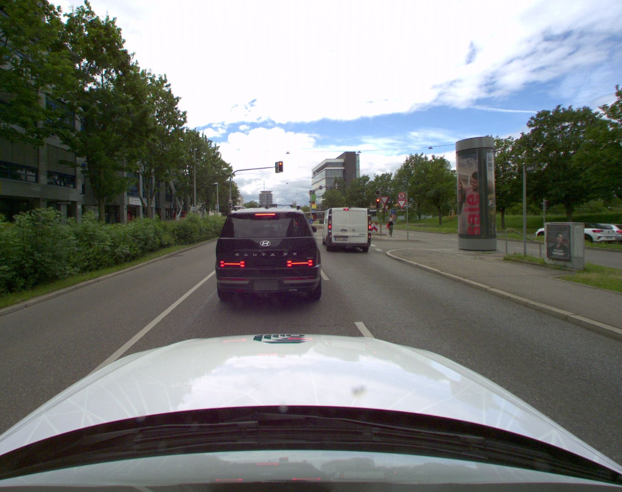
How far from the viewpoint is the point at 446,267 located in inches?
363

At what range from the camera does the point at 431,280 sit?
7957 mm

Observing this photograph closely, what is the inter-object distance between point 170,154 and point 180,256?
15.2m

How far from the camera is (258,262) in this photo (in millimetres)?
4967

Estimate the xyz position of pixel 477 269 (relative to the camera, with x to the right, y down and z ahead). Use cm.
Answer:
(423, 56, 877)

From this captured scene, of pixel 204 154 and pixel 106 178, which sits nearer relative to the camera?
pixel 106 178

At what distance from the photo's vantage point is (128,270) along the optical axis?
9652 millimetres

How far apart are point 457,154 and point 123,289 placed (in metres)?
14.2

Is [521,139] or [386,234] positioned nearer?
[386,234]

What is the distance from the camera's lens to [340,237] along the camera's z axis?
539 inches

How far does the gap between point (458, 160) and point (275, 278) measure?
41.4 ft

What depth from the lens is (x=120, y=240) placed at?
414 inches

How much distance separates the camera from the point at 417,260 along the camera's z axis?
10.7 m

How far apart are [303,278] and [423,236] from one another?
25868mm

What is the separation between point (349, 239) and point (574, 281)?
24.5 feet

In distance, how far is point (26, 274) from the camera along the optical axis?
21.2 feet

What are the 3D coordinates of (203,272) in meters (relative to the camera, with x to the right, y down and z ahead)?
(-3.15, 0.74, 8.87)

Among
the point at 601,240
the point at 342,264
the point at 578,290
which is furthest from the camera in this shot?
the point at 601,240

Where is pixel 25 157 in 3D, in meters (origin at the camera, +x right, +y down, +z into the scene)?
(-17.62, -5.31, 16.94)

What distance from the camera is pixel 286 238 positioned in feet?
16.4

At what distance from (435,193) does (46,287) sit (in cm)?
4671

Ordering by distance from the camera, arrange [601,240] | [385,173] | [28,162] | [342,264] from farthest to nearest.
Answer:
[385,173]
[601,240]
[28,162]
[342,264]

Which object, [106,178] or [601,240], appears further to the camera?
[601,240]
